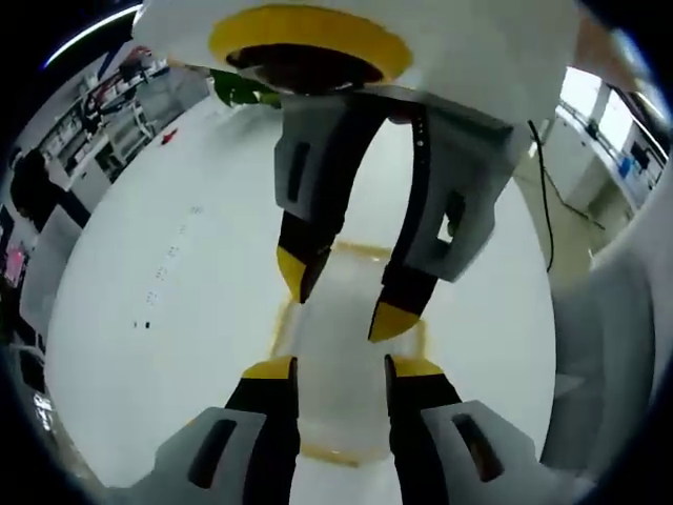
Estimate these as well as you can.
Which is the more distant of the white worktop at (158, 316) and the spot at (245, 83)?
the spot at (245, 83)
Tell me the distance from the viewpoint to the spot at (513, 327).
215 mm
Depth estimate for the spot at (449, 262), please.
80 mm
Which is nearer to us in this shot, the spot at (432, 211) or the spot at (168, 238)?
the spot at (432, 211)
